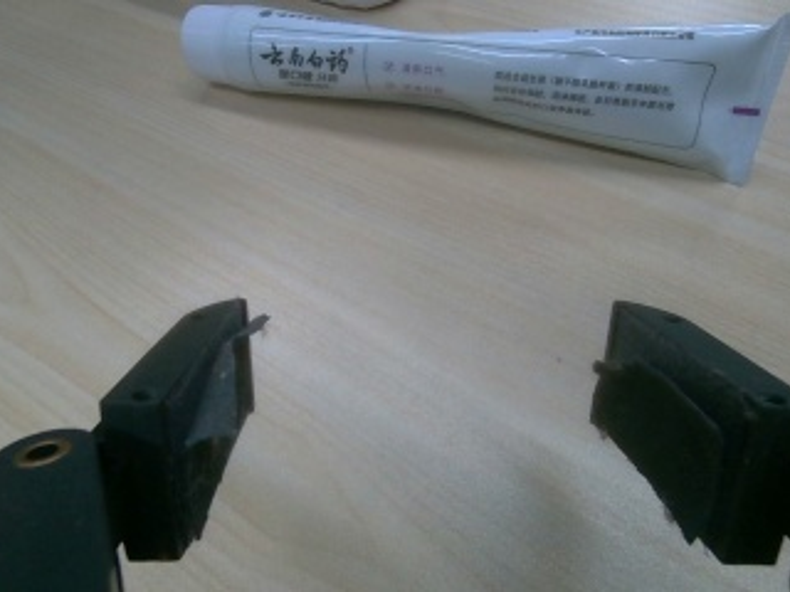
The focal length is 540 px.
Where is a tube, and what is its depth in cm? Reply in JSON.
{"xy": [497, 80], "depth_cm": 16.7}
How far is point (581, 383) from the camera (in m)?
0.14
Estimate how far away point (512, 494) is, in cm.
12.5
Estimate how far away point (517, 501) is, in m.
0.12
